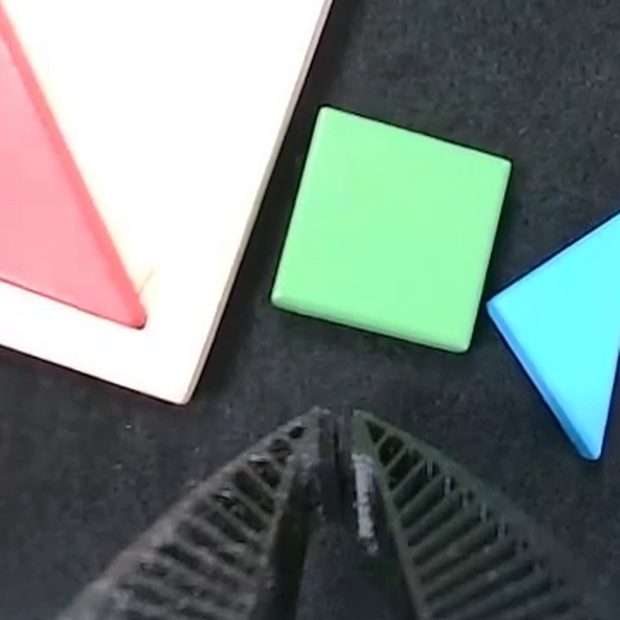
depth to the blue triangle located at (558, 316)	14.6 cm
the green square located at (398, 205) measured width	3.7 cm
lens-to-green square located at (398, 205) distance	14.2 cm
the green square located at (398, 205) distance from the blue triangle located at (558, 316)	3.6 cm
